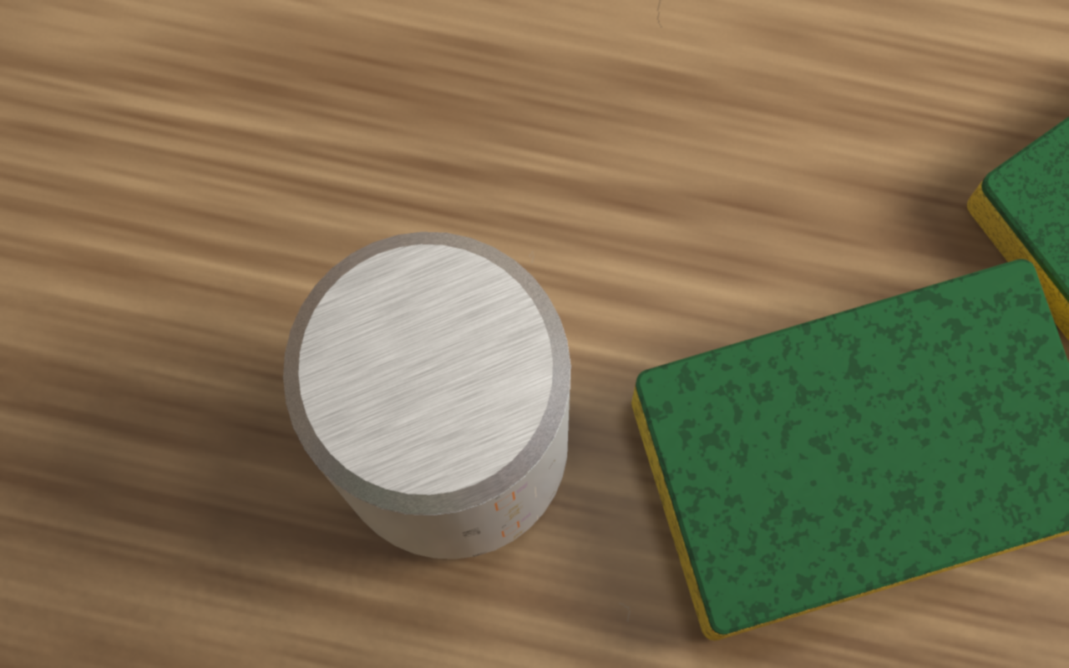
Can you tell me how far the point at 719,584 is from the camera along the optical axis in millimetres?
553

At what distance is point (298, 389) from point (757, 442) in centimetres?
14.0

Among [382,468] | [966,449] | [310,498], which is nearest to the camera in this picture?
[382,468]

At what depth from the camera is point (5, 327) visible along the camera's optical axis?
1.990 ft

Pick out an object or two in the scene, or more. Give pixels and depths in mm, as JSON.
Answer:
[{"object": "can", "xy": [433, 392], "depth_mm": 478}]

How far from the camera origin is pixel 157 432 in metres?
0.600

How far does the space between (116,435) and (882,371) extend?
8.52 inches

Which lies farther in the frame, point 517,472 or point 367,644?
point 367,644

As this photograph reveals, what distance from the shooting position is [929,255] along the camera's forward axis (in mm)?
608

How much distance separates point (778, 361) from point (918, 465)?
1.81 inches

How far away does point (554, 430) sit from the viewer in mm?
479

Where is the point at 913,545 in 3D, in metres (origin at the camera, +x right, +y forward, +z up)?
(0.100, 0.555, -0.056)

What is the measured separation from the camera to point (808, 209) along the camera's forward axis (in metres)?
0.611

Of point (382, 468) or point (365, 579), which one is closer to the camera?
point (382, 468)

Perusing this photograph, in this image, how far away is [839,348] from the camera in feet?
1.855

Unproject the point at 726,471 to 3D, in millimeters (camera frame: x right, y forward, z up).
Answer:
(51, 559, -37)

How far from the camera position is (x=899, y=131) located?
0.615m

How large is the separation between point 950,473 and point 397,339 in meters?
0.166
